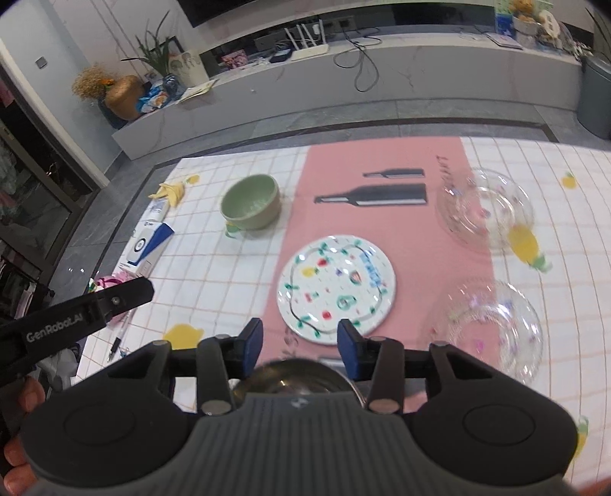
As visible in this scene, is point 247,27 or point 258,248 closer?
point 258,248

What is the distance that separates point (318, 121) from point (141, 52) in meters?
1.308

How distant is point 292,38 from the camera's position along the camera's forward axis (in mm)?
1172

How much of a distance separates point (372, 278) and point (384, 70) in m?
1.212

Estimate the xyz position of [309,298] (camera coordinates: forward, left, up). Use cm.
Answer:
(34.3, -1.1, -5.1)

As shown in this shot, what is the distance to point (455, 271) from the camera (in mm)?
305

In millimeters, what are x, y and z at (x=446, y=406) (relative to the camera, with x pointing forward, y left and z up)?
(52, -33, -34)

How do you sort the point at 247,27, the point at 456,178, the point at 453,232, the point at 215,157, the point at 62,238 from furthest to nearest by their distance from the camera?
1. the point at 62,238
2. the point at 247,27
3. the point at 215,157
4. the point at 456,178
5. the point at 453,232

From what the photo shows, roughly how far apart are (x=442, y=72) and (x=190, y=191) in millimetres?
1227

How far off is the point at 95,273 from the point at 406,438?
5.492 feet

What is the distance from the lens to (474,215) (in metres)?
0.333

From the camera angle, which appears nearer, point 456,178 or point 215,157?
point 456,178

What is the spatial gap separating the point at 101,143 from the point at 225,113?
3.943 ft

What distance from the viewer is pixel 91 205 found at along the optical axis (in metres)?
1.829

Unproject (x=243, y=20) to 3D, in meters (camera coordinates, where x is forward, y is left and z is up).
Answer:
(1.149, 0.319, 1.300)

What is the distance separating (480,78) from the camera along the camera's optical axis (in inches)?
37.62

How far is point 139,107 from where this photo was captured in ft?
5.061

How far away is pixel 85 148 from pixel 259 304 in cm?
225.2

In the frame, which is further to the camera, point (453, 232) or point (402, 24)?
point (402, 24)

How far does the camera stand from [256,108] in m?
1.421

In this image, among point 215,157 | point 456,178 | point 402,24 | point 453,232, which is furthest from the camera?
point 402,24

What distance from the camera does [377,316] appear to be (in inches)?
11.81

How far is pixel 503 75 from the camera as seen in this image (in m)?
0.893
